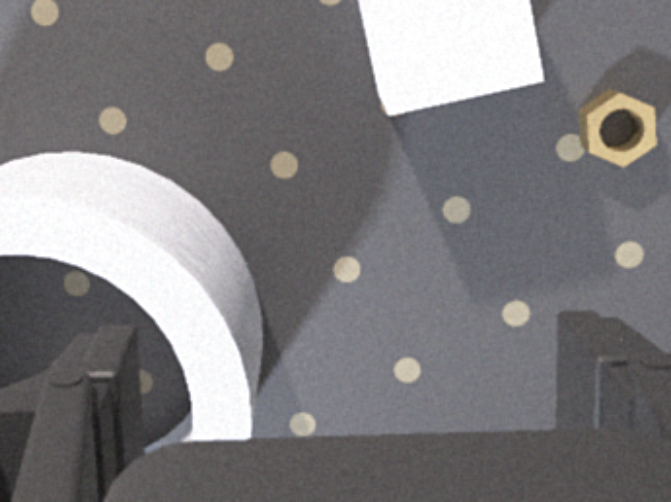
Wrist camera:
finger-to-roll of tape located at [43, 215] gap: 7.9 centimeters
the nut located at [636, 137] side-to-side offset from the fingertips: 7.7 centimeters to the right
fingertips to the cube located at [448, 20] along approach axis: 5.5 centimeters
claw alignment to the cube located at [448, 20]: 2.5 centimeters to the right, 6.0 centimeters up
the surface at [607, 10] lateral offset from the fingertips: 7.0 centimeters to the right
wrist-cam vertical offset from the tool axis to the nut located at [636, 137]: 3.0 centimeters up
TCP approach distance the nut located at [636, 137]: 8.2 centimeters
